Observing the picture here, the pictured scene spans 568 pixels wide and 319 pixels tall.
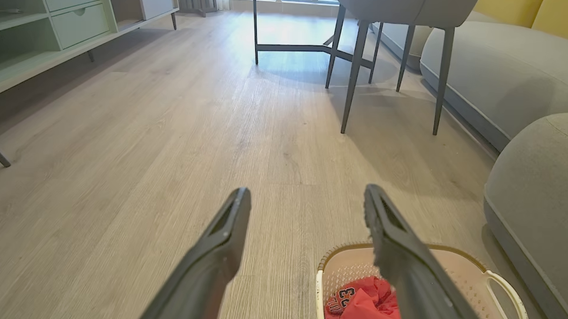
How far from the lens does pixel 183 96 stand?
1.367 meters

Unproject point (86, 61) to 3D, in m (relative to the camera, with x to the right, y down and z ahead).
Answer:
(-1.124, -0.563, 1.722)

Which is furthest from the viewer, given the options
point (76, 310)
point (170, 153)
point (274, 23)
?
point (274, 23)

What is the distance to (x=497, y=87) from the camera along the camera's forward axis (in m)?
0.977

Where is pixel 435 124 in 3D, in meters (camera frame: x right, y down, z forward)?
(0.614, -0.143, 1.106)

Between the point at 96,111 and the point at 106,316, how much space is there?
0.935m

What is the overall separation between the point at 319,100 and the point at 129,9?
138.0cm

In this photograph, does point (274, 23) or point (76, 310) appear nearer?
point (76, 310)

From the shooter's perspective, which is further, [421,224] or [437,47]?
[437,47]

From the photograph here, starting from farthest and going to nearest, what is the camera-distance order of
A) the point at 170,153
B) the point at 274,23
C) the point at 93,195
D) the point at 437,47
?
the point at 274,23 > the point at 437,47 > the point at 170,153 > the point at 93,195

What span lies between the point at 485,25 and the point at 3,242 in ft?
6.525

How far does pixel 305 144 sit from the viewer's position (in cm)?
105.2

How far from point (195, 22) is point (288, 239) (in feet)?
8.329

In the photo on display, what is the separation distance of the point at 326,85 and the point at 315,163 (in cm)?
67.4

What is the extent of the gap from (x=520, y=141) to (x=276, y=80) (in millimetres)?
1201

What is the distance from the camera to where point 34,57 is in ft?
3.974

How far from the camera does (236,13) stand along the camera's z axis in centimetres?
304.8

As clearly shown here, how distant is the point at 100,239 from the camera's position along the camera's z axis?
2.362ft

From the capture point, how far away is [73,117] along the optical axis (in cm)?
118.4

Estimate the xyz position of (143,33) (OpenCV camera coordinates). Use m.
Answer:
(-1.050, -0.950, 2.240)

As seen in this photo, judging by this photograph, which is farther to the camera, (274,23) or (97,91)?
(274,23)

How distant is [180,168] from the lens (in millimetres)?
935

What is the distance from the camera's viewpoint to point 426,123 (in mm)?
1203
